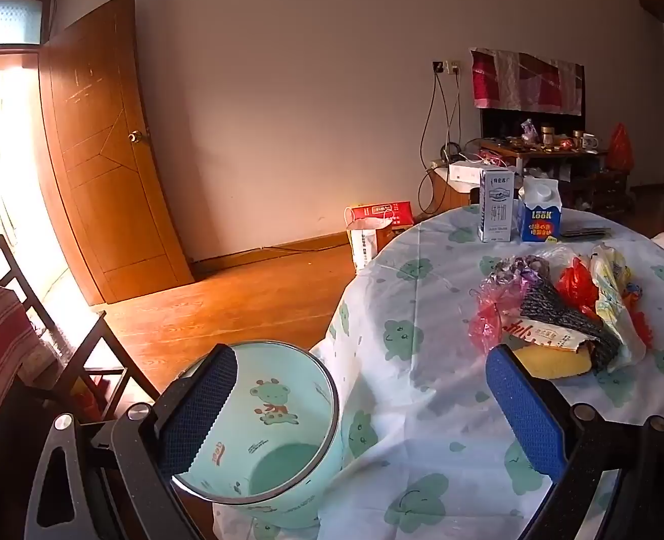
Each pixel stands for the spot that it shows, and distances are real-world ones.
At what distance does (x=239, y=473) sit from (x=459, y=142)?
76.07 inches

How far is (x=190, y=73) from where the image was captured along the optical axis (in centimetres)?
136.6

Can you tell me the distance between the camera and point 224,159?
1.642m

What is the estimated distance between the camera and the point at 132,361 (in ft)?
3.142

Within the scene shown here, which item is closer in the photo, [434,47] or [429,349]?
[429,349]

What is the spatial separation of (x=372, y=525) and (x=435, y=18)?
2.089 m

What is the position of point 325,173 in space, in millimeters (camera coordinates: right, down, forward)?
(-42, -560, 1753)

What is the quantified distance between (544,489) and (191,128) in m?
1.948

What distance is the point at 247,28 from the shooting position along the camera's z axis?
128.6 cm

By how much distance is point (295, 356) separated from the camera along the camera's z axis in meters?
0.377

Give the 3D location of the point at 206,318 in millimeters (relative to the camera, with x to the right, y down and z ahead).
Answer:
(-656, 251, 1521)

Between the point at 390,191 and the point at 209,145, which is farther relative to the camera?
the point at 390,191

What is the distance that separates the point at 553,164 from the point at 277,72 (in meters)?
1.700

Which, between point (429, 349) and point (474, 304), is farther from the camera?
point (474, 304)

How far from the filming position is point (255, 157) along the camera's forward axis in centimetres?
166.3

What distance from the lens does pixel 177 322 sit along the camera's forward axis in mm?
1524

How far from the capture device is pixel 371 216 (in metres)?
1.662

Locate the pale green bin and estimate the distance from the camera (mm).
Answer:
(270, 434), 467 mm
